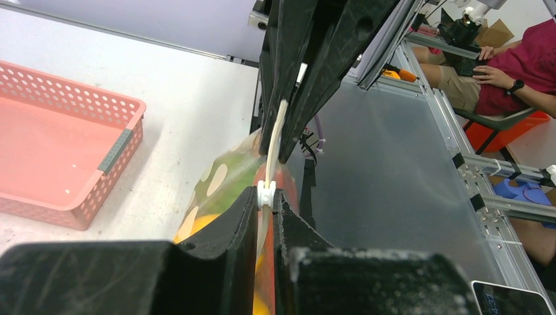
In the real scene, the surface at (310, 62) and the surface at (73, 208) are separated by 33.7 cm, point to point.
The extra depth of the surface at (81, 235) over the surface at (310, 62) is 24.5 cm.
The camera is separated from the surface at (529, 165) by 214.9 cm.
